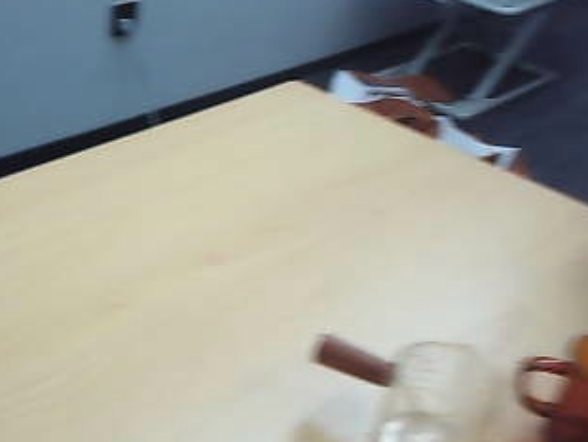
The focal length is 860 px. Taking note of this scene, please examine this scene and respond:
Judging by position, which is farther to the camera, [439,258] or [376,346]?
[439,258]

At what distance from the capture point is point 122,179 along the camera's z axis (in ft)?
2.382

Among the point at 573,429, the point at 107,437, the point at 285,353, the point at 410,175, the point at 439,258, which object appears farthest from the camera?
the point at 410,175

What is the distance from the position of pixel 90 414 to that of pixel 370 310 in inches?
8.91

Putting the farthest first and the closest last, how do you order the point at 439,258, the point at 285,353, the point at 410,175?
the point at 410,175, the point at 439,258, the point at 285,353

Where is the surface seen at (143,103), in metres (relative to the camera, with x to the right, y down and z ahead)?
(-0.432, -0.339, 2.447)

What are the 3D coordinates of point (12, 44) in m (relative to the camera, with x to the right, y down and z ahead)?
(-0.665, -0.419, 1.986)

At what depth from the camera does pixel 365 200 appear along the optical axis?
0.762 metres

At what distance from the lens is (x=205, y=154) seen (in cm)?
79.0

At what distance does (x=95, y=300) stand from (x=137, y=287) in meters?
0.034

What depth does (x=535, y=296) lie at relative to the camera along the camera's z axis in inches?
26.61

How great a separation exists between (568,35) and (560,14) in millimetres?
328

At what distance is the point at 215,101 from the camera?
107.05 inches

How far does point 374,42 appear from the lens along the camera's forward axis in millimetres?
3299

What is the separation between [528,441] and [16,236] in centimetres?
37.8

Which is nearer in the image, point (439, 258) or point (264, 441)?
point (264, 441)

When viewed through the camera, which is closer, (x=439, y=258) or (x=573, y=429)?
(x=573, y=429)

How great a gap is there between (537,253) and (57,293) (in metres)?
0.391

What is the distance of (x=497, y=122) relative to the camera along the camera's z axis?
9.905 feet

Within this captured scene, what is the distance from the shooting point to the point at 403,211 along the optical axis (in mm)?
756

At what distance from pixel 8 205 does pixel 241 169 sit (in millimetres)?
215

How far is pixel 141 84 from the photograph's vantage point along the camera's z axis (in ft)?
7.891

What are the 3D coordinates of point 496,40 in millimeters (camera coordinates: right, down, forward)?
(790, -713, 3561)
